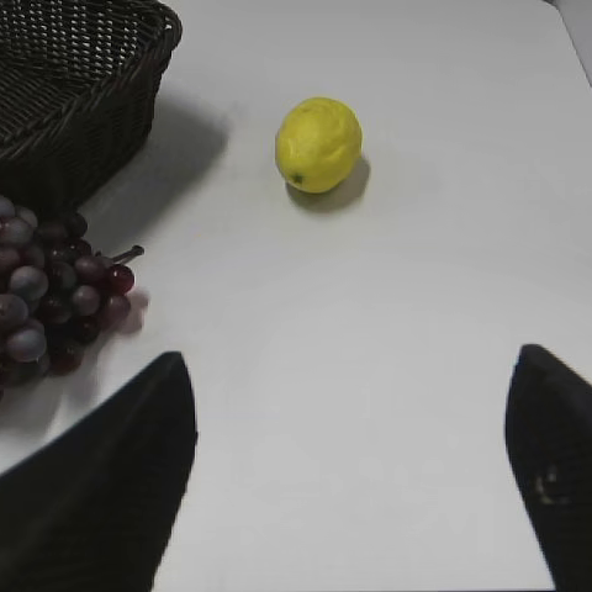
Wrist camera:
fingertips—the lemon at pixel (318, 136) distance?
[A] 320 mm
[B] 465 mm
A

